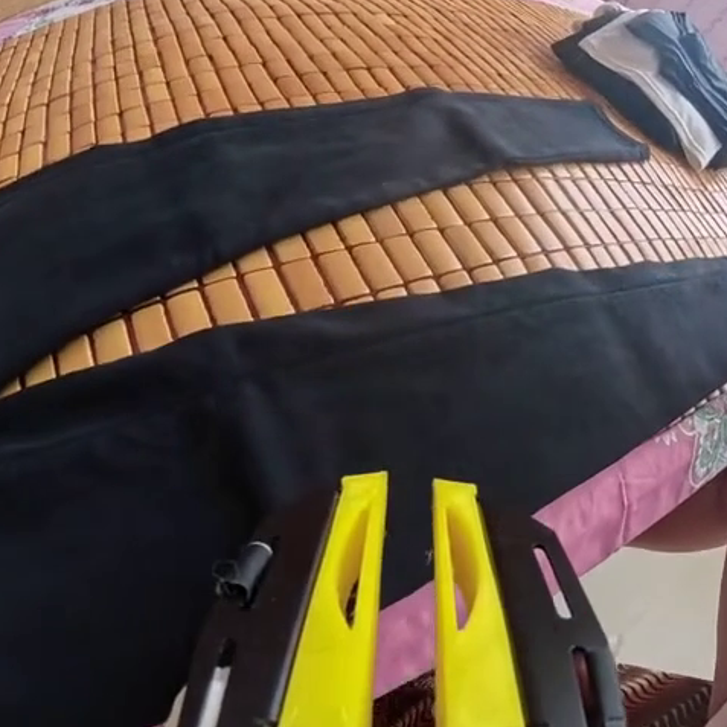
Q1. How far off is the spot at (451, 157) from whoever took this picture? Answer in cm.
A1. 36.9 centimeters

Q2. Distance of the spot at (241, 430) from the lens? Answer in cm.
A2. 22.9 centimeters

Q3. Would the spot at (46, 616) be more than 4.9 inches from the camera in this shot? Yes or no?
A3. yes

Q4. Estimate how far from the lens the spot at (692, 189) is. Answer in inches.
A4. 18.9 inches

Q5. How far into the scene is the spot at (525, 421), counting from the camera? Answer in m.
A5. 0.259 meters

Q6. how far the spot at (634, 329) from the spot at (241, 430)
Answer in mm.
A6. 308 millimeters

